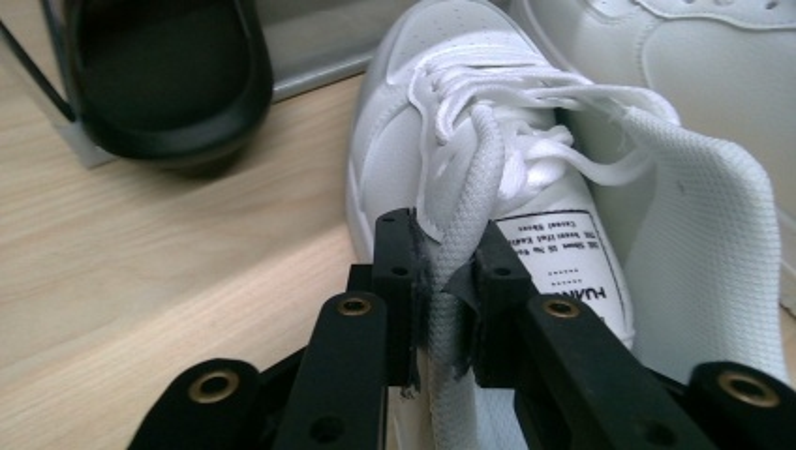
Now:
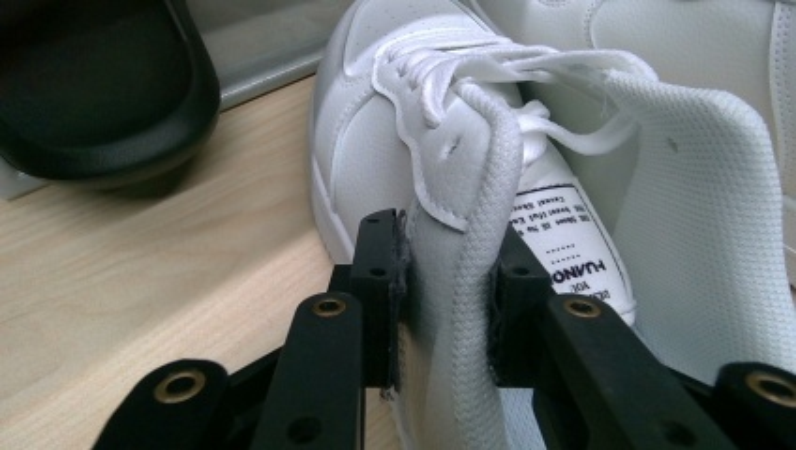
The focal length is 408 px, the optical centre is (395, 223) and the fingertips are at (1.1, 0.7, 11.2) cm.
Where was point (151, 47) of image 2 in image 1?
[217, 40]
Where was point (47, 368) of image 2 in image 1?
[106, 318]
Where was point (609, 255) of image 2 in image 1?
[612, 284]
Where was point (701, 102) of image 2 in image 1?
[707, 150]
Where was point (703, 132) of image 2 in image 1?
[706, 179]
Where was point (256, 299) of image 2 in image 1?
[284, 282]
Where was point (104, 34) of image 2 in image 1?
[178, 25]
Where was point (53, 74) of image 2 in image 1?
[132, 60]
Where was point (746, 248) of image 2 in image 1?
[739, 297]
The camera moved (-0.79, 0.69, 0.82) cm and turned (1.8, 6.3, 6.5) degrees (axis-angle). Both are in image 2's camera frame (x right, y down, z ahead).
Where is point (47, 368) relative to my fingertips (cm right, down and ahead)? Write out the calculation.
Match in image 1: (106, 318)
Lens distortion: small
Without the rotation = (106, 318) rotated by (-1.8, -6.3, -6.5) degrees = (45, 379)
Disparity in y = 379 - 368 = 11 px
Pixels from centre = 379 - 223 = 156 px
Depth = (focal length * move down - pixels from centre * move ahead) / disparity = (408 * 0.69 - 156 * 0.82) / 11 = (281.52 - 127.92) / 11 = 153.6 / 11 = 14.0 cm
Right of the camera ~ -12.1 cm
Down from the camera ~ 5.0 cm
From the fingertips = (right, down, depth) - fingertips = (-12.1, 5.0, 14.0) - (1.1, 0.7, 11.2) = (-13.2, 4.3, 2.8) cm
Is that point where the fingertips would close? no
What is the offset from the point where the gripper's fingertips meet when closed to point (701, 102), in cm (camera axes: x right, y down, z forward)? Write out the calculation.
Match in image 1: (707, 150)
Lens distortion: small
Without the rotation = (707, 150) rotated by (-1.8, -6.3, -6.5) degrees = (631, 138)
Disparity in x = 631 - 701 = -70 px
Pixels from centre = 631 - 395 = 236 px
Depth = (focal length * move right - pixels from centre * move ahead) / disparity = (408 * (-0.79) - 236 * 0.82) / (-70) = (-322.32 - 193.52) / (-70) = -515.84 / (-70) = 7.4 cm
Right of the camera = (x - centre x) * depth / focal length = (701 - 395) * 7.4 / 408 = 5.5 cm
Down from the camera = (y - centre y) * depth / focal length = (102 - 223) * 7.4 / 408 = -2.2 cm
From the fingertips = (right, down, depth) - fingertips = (5.5, -2.2, 7.4) - (1.1, 0.7, 11.2) = (4.4, -2.9, -3.8) cm
Is that point where the fingertips would close? no
